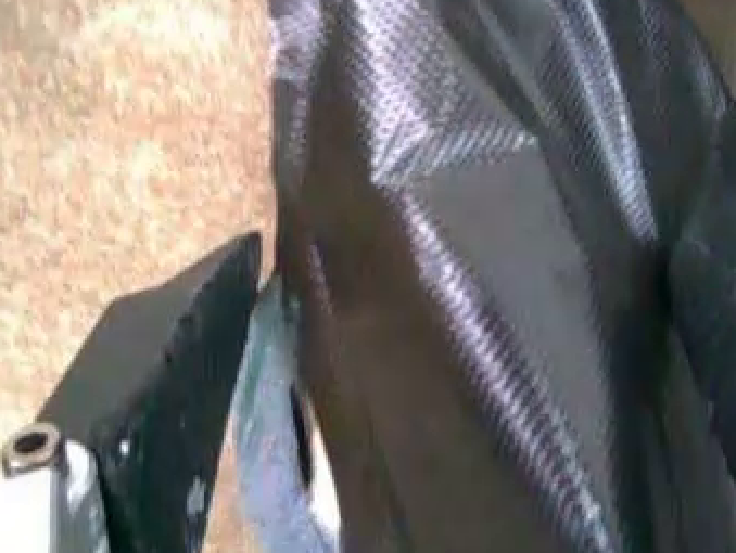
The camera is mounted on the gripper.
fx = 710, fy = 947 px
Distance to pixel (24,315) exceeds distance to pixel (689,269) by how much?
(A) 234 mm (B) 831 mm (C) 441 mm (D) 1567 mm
(A)
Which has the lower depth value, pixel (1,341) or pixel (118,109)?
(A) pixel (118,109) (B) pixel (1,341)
(B)
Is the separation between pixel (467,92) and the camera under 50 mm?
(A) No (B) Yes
(A)
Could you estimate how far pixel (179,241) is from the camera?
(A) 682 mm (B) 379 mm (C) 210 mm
(B)
